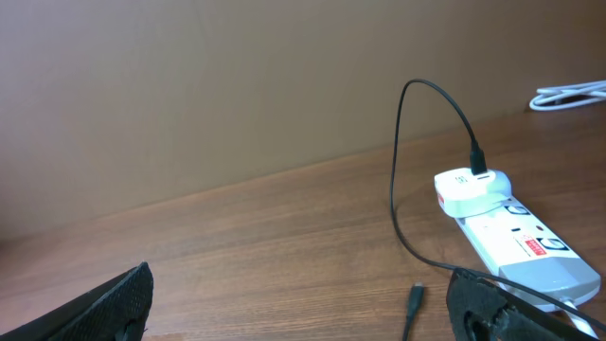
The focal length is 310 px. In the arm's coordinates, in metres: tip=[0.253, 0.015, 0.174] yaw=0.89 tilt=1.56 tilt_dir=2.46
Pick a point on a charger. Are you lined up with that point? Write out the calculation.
Charger: pixel (468, 194)
Where the gripper would land if lowered straight down: below the image
Error right in the image: about 0.138 m
Error up in the image: about 0.204 m
Image right, in the arm's axes = (cos(yaw), sin(yaw)) = (cos(0.89), sin(0.89)) = (0.629, 0.777)
Image up, in the arm's axes = (-sin(yaw), cos(yaw)) = (-0.777, 0.629)
Move = error right * image right + error up * image up = 0.138 * (0.629, 0.777) + 0.204 * (-0.777, 0.629) = (-0.072, 0.236) m
New position = tip + move = (0.253, 0.015) + (-0.072, 0.236) = (0.181, 0.251) m
Length of the move = sqrt((-0.072)^2 + 0.236^2) = 0.247 m
Lined up (within 0.02 m)? 0.247 >= 0.02, so no
